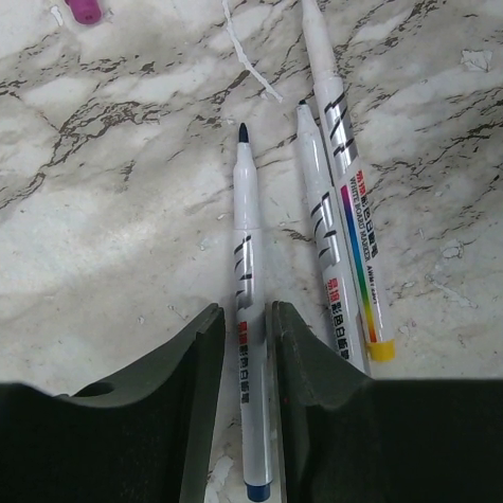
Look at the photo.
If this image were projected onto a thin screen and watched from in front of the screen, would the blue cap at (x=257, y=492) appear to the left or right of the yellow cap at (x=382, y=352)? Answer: left
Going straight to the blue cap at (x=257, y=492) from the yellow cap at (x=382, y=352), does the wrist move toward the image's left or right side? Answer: left
